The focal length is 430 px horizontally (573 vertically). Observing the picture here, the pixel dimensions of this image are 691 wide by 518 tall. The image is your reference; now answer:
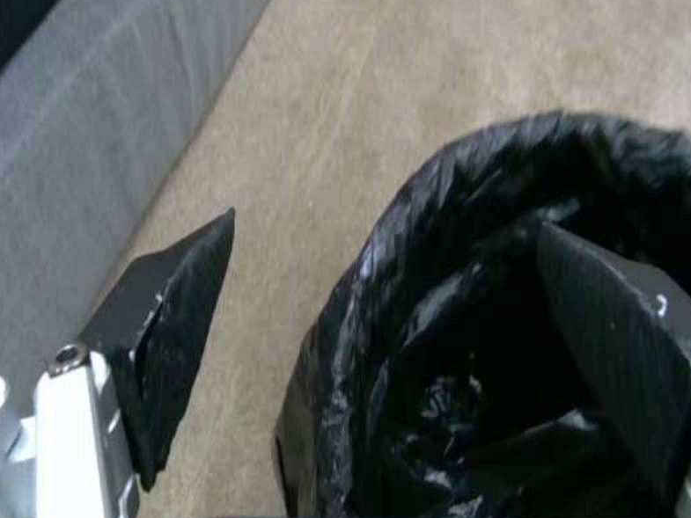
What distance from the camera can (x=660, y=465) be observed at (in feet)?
0.303

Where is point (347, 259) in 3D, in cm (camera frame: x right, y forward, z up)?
(0.2, 48.7, 0.0)

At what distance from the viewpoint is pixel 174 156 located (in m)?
0.495

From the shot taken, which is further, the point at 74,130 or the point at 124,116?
the point at 124,116

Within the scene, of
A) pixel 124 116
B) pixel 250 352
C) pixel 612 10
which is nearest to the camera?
pixel 124 116

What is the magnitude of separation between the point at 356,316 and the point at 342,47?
1.635ft

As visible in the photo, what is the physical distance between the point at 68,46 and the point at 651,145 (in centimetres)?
38.9

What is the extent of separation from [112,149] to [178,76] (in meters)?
0.098

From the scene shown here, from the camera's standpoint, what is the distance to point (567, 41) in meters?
0.636

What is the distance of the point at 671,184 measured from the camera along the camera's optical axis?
21.1cm

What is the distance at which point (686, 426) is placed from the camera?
87 mm

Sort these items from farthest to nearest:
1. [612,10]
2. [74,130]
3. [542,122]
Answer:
[612,10], [74,130], [542,122]

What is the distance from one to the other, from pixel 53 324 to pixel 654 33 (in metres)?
0.853

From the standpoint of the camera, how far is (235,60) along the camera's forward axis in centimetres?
57.1

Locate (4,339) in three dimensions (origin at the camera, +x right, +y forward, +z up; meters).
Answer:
(-0.260, 0.332, -0.046)

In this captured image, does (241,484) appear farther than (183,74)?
No

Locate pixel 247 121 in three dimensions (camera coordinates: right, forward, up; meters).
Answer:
(-0.124, 0.549, 0.132)

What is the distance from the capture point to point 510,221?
0.768ft

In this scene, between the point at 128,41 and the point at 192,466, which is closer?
the point at 128,41

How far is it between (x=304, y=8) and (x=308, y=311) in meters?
0.359

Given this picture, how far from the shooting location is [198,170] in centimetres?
51.9

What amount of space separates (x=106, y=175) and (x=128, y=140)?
0.111 ft

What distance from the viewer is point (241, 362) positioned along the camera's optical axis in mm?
440
